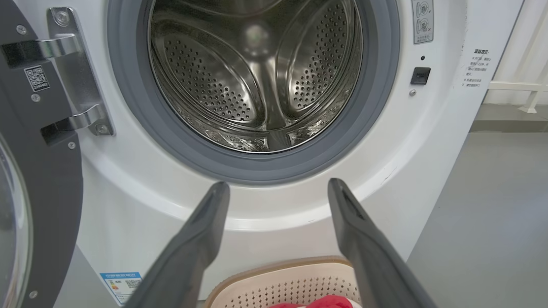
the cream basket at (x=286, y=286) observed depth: 43.9 centimetres
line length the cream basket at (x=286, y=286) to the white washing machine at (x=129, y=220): 27.8 centimetres
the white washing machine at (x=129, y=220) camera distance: 34.3 centimetres
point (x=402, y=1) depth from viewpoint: 24.0 centimetres
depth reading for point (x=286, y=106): 57.5 centimetres
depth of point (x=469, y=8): 23.5 centimetres
